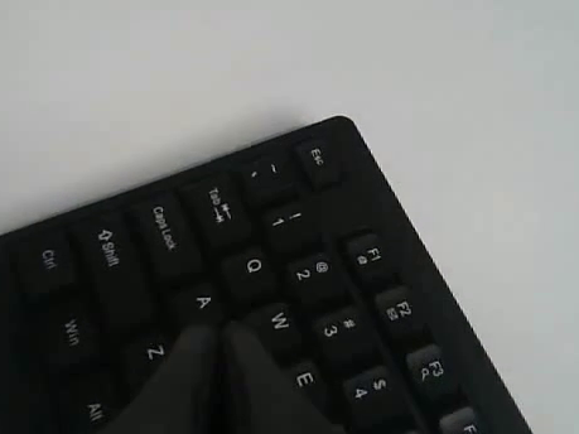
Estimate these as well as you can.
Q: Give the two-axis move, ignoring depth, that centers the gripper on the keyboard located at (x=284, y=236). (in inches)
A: 0.9 inches right, 0.1 inches up
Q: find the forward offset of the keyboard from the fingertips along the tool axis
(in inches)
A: 3.3 inches
